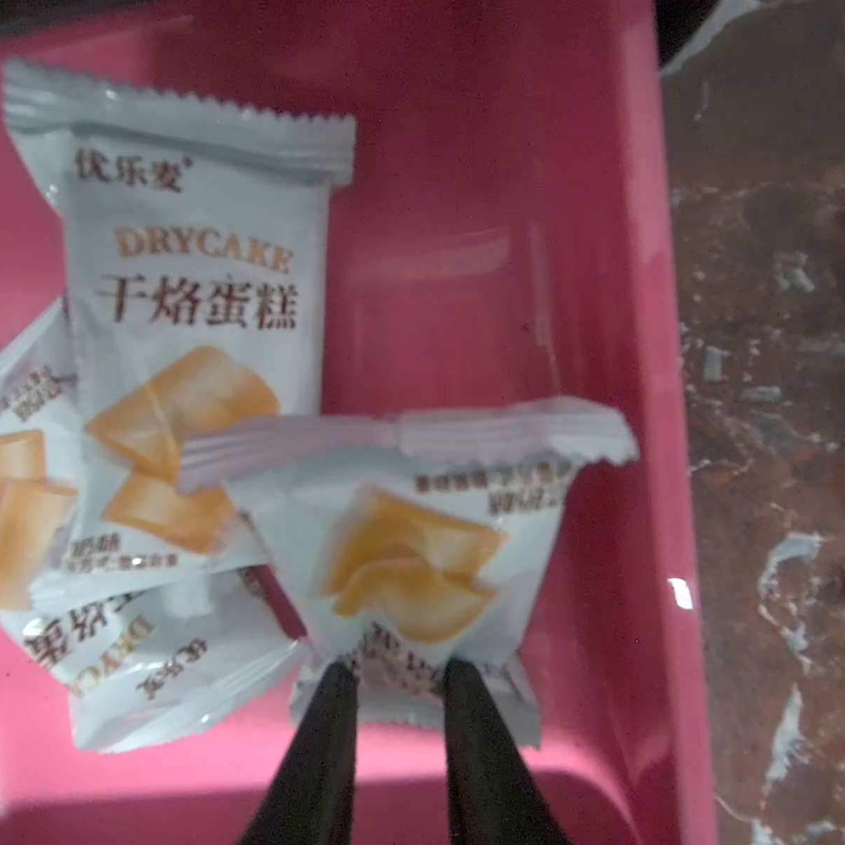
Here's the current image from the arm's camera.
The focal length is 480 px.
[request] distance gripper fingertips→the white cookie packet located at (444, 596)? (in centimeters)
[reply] Measured from the fingertips, the white cookie packet located at (444, 596) is 2.9 centimeters away.
